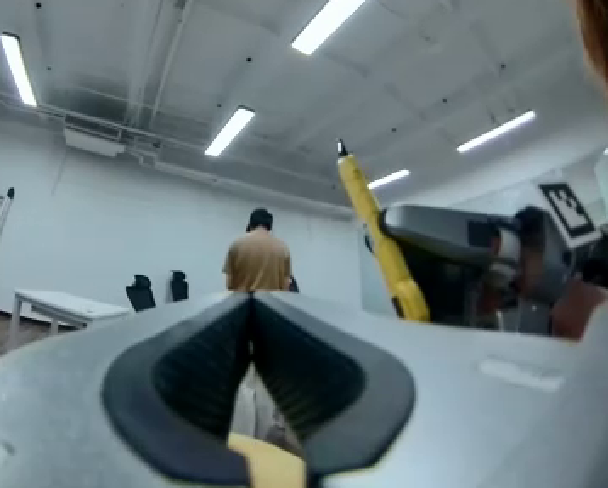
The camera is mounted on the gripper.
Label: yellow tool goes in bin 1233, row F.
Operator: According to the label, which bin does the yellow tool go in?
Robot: Bin 1233
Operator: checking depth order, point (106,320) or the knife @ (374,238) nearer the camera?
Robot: knife @ (374,238)
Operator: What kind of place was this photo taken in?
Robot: An indoor room with white walls
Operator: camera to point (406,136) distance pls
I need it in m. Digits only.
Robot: 4.20
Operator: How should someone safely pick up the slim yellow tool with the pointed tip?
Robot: Hold it by its yellow body and keep the pointed tip away from people.
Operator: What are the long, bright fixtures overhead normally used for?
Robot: They are used to light up the room.
